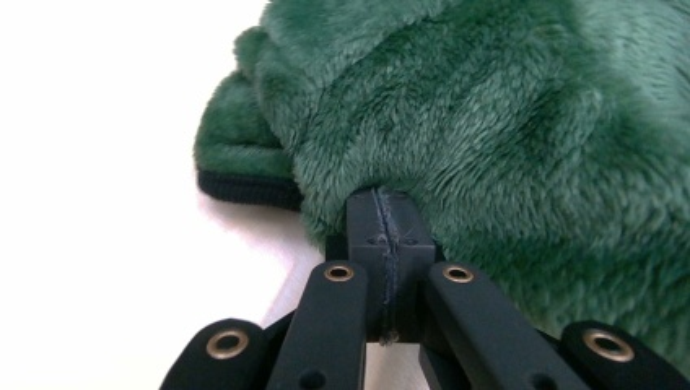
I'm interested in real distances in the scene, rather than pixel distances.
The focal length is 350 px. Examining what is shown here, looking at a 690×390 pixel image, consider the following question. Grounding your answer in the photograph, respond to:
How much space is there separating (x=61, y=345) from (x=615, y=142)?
169mm

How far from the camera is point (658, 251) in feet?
0.232

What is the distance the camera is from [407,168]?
0.092 metres

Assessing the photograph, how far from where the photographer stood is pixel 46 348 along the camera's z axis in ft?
0.356

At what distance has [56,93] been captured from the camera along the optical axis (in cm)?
16.0

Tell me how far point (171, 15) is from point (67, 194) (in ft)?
0.351

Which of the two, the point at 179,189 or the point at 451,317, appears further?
the point at 179,189

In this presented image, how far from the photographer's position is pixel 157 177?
0.136m

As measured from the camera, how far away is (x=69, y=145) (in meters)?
0.145

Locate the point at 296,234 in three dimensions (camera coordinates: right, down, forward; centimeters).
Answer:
(-1.7, 1.4, 12.3)

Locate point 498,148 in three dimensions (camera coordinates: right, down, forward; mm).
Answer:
(36, -11, 83)

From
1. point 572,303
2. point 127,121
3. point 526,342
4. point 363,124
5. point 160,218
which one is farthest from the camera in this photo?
point 127,121

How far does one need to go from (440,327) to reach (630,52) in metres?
0.075

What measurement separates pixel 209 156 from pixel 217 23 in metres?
0.096

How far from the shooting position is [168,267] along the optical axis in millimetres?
119

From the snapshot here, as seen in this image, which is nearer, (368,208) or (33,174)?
(368,208)

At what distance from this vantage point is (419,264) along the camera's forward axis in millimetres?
78

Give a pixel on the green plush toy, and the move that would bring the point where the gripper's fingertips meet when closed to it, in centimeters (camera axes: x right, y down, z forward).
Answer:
(489, 122), offset (2.5, -2.5, -2.9)
